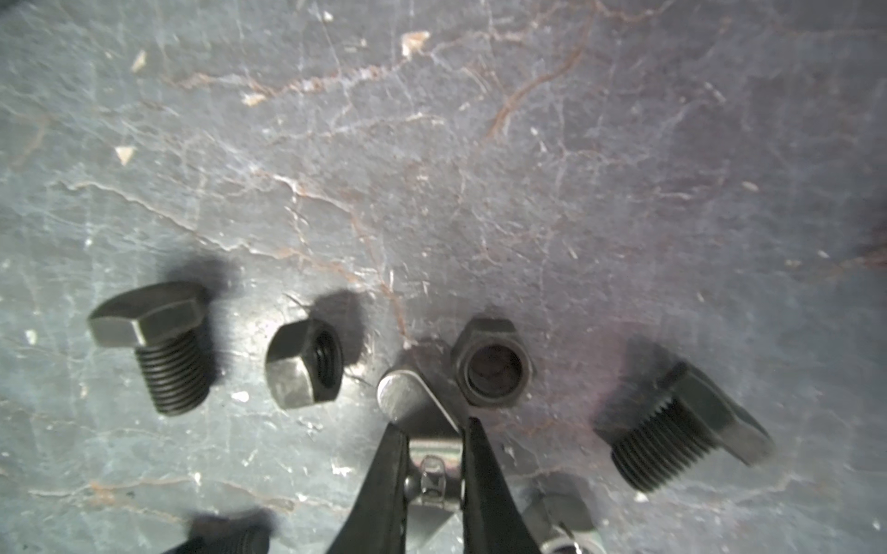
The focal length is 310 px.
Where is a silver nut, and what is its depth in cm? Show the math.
Location: (303, 360)
Edges: (294, 323), (312, 404)
Size in the image = √((312 - 294)² + (404 - 323)²) = 83 px
Actual size ≈ 2.0 cm
Depth = focal length · actual size / size in the image = 310 · 2.0 / 83 = 7.5 cm
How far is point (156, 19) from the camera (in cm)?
8.4
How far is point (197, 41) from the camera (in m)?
0.084
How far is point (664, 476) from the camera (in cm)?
8.3
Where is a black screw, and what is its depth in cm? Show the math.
Location: (149, 320)
Edges: (147, 286), (153, 403)
Size in the image = √((153 - 147)² + (403 - 286)²) = 117 px
Actual size ≈ 3.1 cm
Depth = focal length · actual size / size in the image = 310 · 3.1 / 117 = 8.2 cm
